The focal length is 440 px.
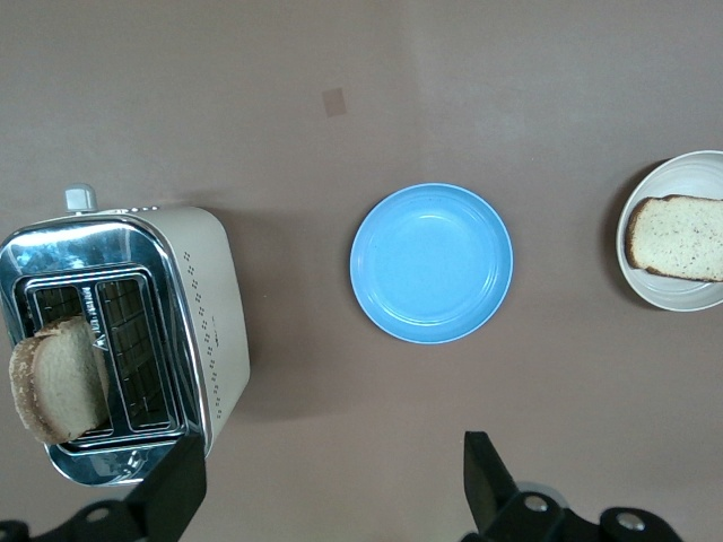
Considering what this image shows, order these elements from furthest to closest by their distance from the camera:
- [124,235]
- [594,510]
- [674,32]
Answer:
[594,510], [674,32], [124,235]

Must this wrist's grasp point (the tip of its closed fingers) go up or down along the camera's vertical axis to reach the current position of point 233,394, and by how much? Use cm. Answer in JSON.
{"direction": "down", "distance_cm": 6.8}

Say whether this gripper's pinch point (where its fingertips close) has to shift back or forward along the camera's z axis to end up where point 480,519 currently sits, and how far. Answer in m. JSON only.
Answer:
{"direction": "back", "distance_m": 0.037}

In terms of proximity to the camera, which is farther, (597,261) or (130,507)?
(597,261)

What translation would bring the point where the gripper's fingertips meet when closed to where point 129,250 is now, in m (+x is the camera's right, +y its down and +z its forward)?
(-0.184, -0.083, 0.195)

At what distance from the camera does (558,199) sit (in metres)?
0.55

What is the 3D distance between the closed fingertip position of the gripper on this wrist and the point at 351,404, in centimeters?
44.1

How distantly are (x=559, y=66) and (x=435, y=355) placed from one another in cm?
38.6

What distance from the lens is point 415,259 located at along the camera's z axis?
54.6 cm

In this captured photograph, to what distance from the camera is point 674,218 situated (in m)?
0.54

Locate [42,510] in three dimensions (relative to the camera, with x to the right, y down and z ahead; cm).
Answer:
(-45.1, 32.9, 60.8)

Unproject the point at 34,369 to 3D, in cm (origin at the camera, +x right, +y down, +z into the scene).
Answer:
(-25.7, 7.3, 33.7)

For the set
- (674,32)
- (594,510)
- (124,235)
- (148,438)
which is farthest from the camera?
(594,510)

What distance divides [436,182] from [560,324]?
9.90 inches

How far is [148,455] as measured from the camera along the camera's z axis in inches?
15.70

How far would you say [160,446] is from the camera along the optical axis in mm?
397

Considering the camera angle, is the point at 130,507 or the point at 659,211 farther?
the point at 659,211

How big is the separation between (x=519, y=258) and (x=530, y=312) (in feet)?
0.24

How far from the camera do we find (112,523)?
10.0 centimetres

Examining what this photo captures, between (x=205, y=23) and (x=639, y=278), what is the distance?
612 mm

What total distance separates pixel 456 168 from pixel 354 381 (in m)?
0.30

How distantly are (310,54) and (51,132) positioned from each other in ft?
1.05

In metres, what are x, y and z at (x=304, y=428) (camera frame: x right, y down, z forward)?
(-0.083, 0.208, 0.596)

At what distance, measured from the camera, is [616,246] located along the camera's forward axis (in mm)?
559

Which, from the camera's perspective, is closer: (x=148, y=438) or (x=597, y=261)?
(x=148, y=438)

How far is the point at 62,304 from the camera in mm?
383

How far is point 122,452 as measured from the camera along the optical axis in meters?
0.40
